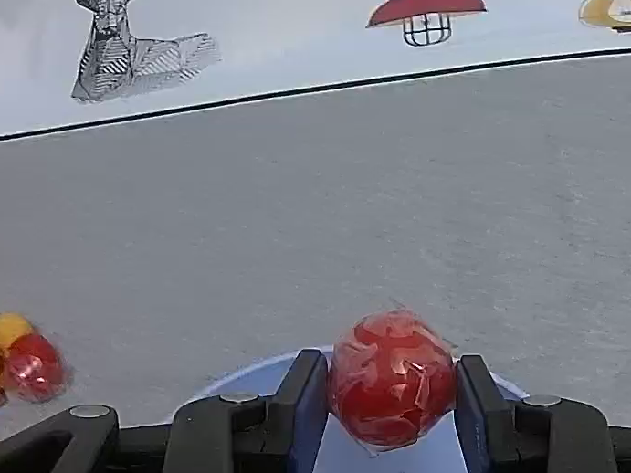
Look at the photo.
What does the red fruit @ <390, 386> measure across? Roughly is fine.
Approx. 3 centimeters.
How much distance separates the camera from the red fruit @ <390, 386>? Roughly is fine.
Approx. 13 centimeters.
